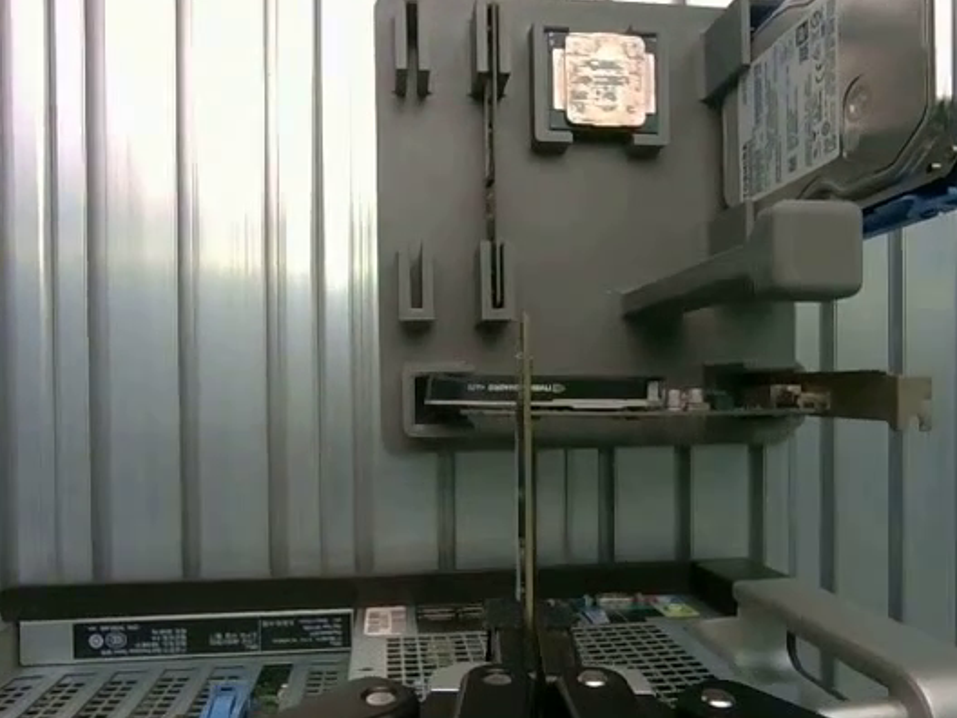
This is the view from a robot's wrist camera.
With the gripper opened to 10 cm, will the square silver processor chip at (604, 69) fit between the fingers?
Yes.
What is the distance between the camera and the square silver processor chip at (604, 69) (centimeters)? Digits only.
33.0
